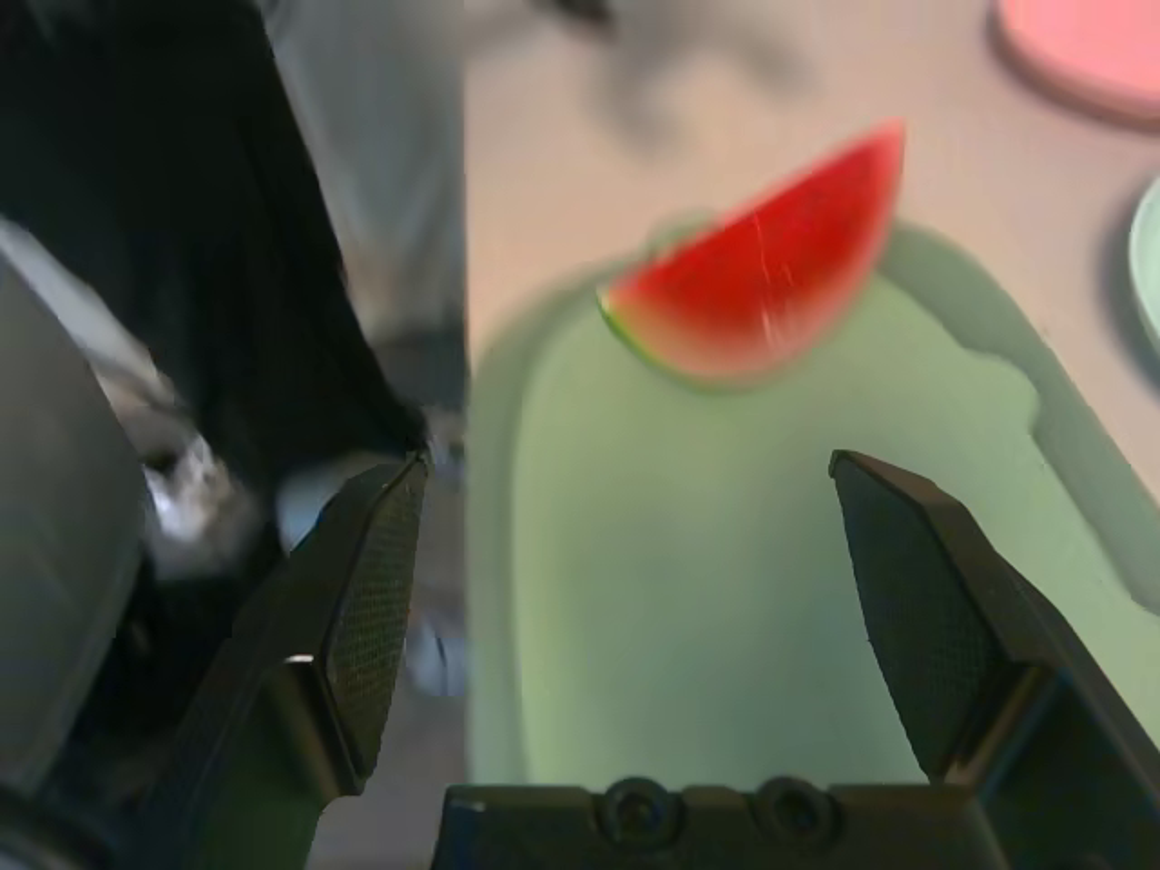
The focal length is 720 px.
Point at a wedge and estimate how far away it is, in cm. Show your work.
Location: (769, 260)
Endpoints: (646, 352), (895, 206)
Apparent span = sqrt((895 - 646)**2 + (352 - 206)**2) = 289 px
Real span ~ 10.8 cm
Distance = focal length * real span / apparent span = 720 * 10.8 / 289 = 26.9 cm
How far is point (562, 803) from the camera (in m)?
0.06
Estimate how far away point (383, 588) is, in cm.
10.0
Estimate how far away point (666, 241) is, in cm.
32.8
